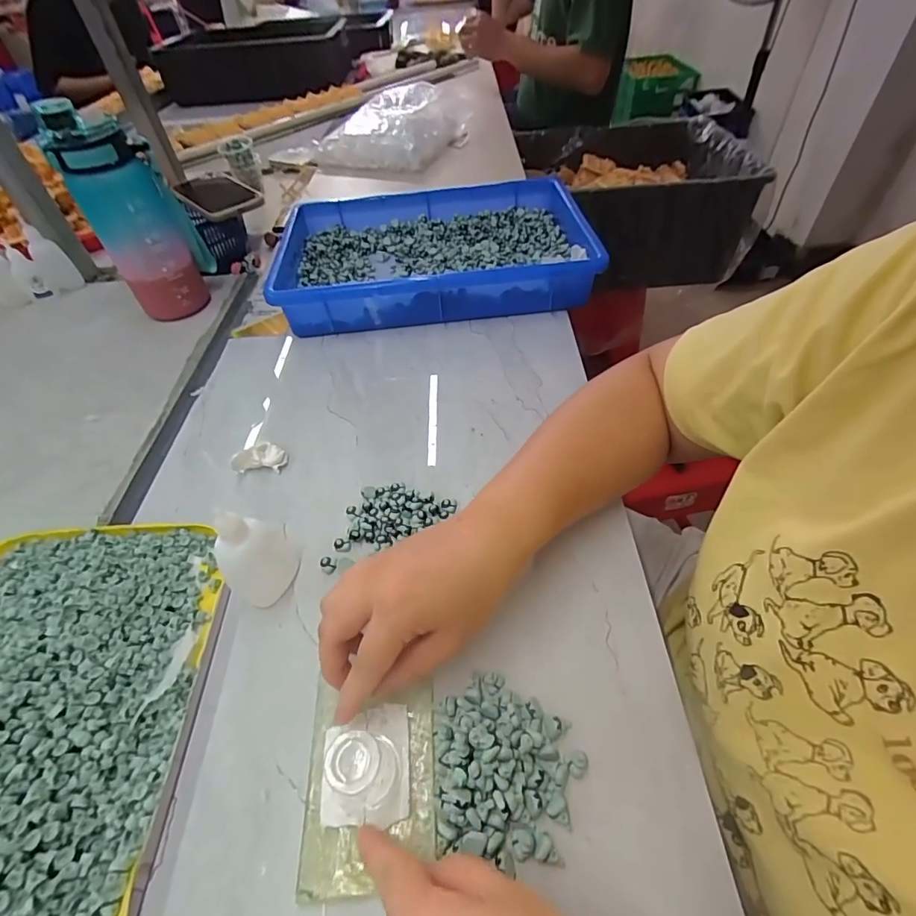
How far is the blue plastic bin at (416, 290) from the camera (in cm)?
59.0
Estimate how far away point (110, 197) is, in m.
0.493
